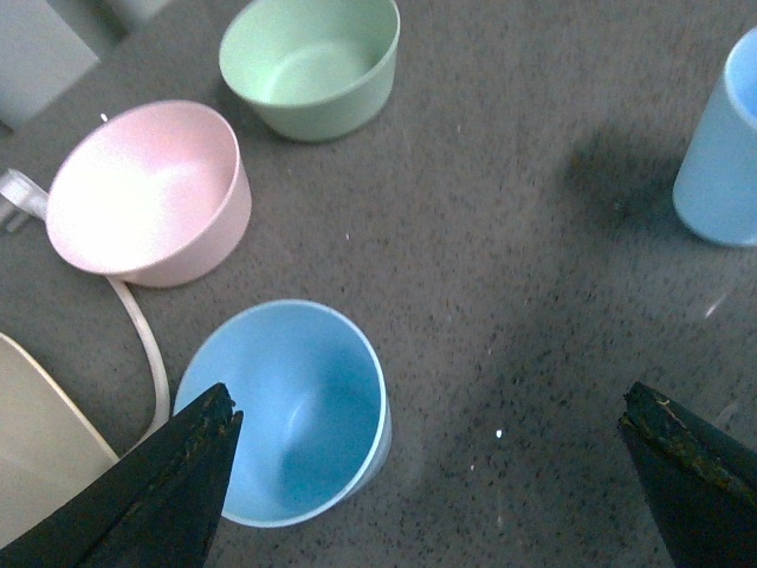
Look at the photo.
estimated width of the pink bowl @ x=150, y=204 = 11.8 centimetres.
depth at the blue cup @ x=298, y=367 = 22.4 centimetres.
